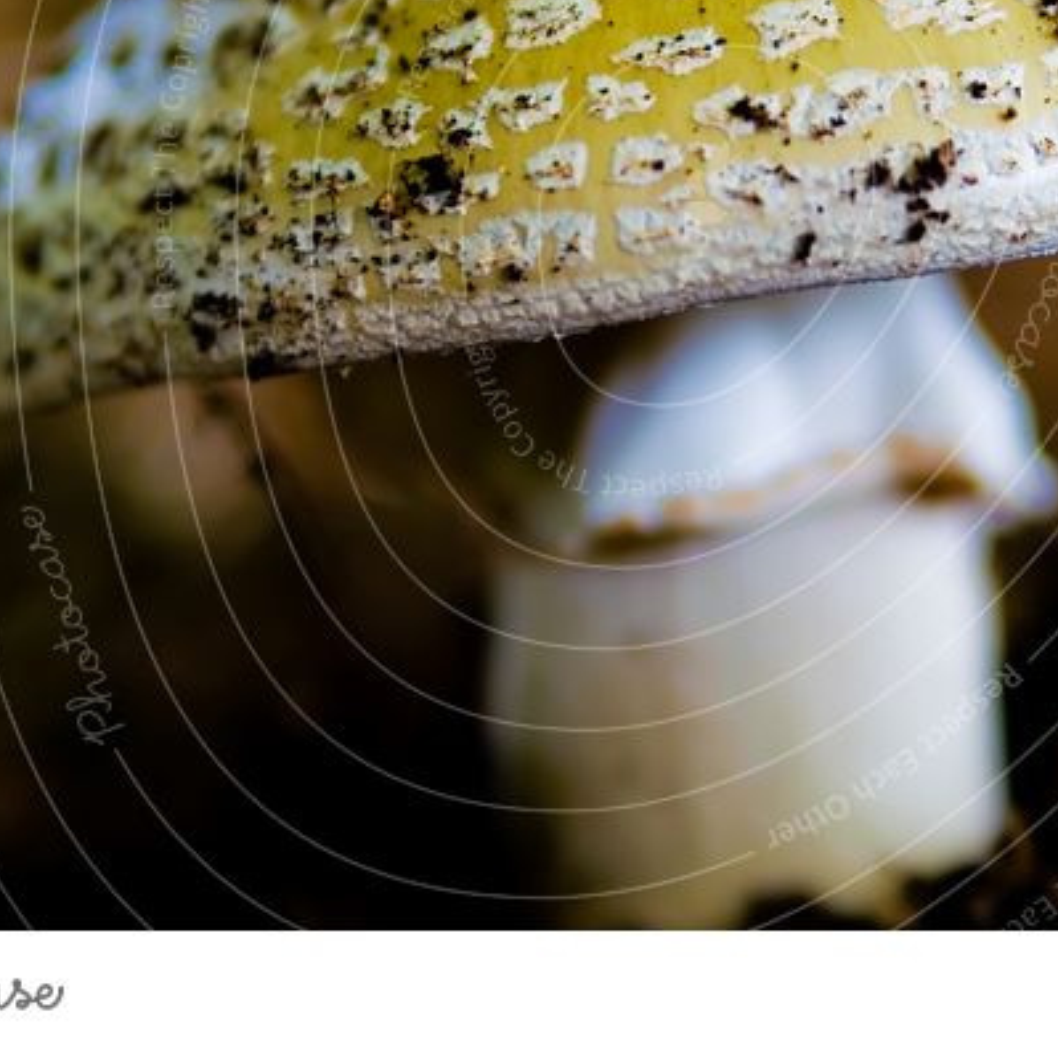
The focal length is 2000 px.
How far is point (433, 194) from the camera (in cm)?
8.8
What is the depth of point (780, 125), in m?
0.09
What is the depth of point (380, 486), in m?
0.13
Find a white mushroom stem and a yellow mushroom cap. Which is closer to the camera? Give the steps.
White mushroom stem: at (770, 613), depth: about 11.3 cm
Yellow mushroom cap: at (738, 30), depth: about 8.7 cm
Comparison: 8.7 < 11.3
Closer to the camera: yellow mushroom cap
